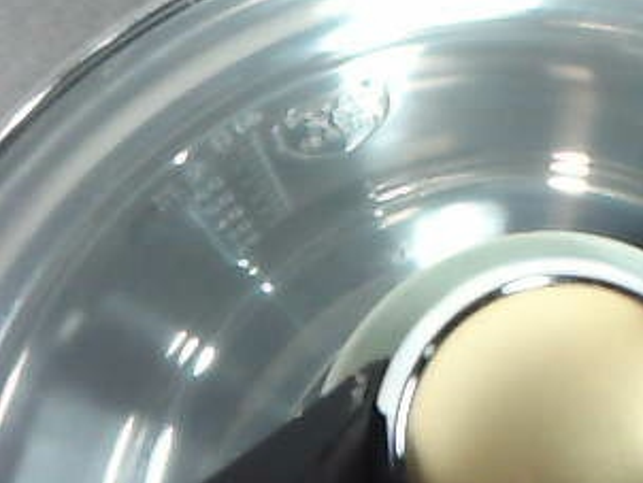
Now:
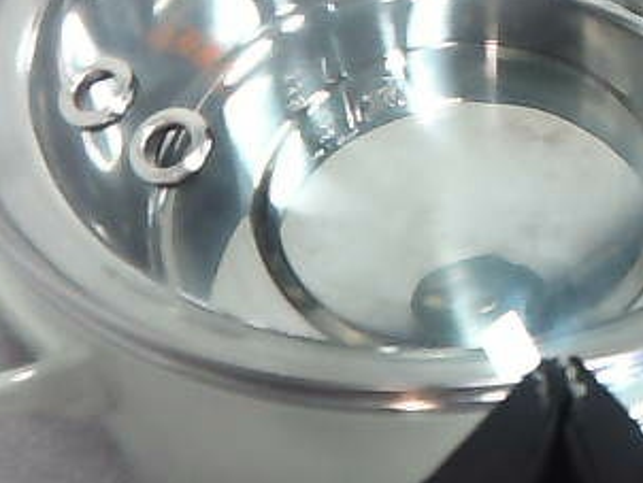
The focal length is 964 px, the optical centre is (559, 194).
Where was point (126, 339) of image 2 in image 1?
out of view
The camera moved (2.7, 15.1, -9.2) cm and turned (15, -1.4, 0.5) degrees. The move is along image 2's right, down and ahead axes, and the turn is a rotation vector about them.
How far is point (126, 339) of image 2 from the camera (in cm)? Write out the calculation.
Match in image 1: out of view, so can't triangulate
Depth ≈ 18.2 cm
